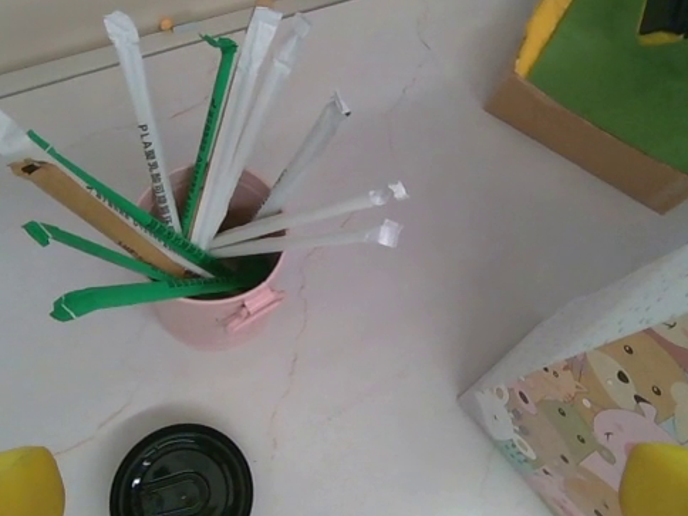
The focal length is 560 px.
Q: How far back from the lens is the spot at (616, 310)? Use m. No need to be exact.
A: Approximately 0.30 m.
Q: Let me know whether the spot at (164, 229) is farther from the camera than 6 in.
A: Yes.
